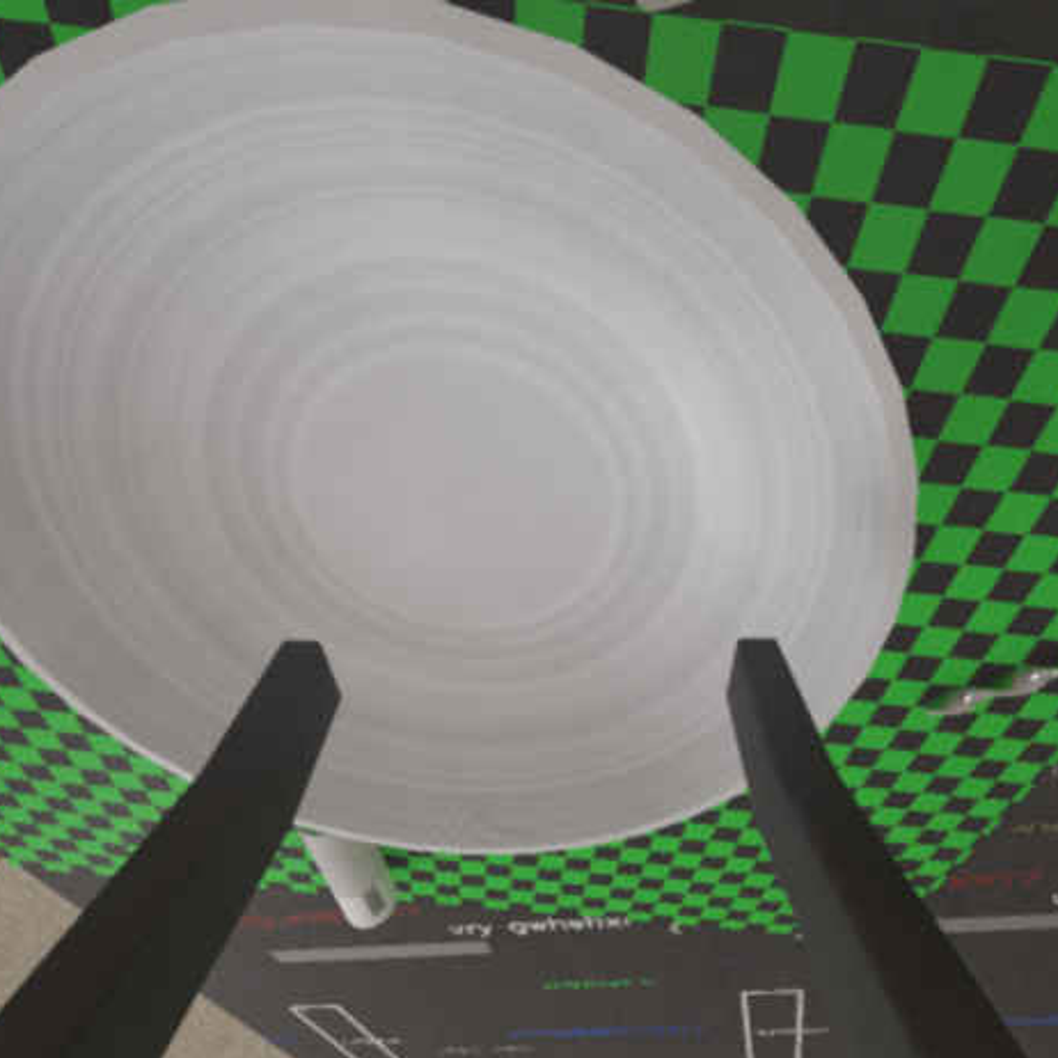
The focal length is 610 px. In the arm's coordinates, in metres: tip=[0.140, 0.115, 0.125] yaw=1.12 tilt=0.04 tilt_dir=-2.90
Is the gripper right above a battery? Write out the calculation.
Battery: pixel (353, 875)
Spot straight below the gripper: (549, 518)
Gap right in the image ≈ -0.077 m
Gap up in the image ≈ -0.147 m
Image right, in the arm's axes = (cos(yaw), sin(yaw)) = (cos(1.12), sin(1.12)) = (0.436, 0.900)
Image up, in the arm's axes = (-sin(yaw), cos(yaw)) = (-0.900, 0.436)
Move = gap right · image right + gap up · image up = -0.077 · (0.436, 0.900) + (-0.147) · (-0.900, 0.436) = (0.099, -0.133) m
New position = tip + move = (0.140, 0.115) + (0.099, -0.133) = (0.239, -0.018) m
Distance to move = √(0.099² + (-0.133)²) = 0.166 m
Lined up (within 0.02 m)? 0.166 ≥ 0.02, so no
